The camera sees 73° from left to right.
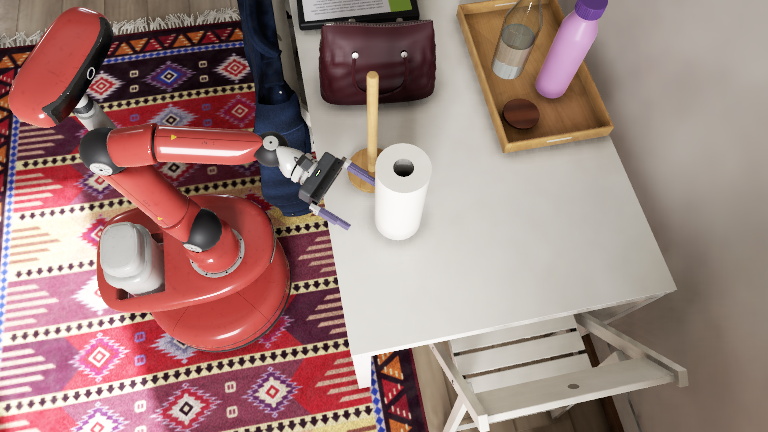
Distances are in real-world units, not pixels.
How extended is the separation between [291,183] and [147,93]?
1.076 meters

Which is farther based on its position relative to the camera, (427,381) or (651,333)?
(427,381)

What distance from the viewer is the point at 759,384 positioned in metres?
1.071

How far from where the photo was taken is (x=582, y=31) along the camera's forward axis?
113.3 cm

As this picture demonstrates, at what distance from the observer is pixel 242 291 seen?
67.10 inches

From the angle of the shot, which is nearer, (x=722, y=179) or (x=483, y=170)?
(x=722, y=179)

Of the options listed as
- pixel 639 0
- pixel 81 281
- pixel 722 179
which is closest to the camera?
pixel 722 179

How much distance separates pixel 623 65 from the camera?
1336 millimetres

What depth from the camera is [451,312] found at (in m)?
1.119

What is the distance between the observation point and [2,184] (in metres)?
2.026

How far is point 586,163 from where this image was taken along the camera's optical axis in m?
1.276

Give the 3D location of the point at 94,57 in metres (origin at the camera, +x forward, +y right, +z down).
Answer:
(0.973, -0.546, -0.299)

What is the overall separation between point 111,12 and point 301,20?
1.496m

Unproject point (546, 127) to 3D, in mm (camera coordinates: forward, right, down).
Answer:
(1309, 412, -225)

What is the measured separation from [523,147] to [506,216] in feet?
0.620

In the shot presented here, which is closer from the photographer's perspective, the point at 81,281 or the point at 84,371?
the point at 84,371

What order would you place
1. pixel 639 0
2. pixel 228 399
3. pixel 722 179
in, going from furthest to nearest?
pixel 228 399, pixel 639 0, pixel 722 179

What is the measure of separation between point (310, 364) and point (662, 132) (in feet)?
4.215

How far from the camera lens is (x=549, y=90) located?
1315 mm

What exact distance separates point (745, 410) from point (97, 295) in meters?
1.967

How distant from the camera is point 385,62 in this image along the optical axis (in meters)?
1.209

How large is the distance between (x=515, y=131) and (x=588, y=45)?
255mm

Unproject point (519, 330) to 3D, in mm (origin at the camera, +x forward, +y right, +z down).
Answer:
(1395, 367, 310)
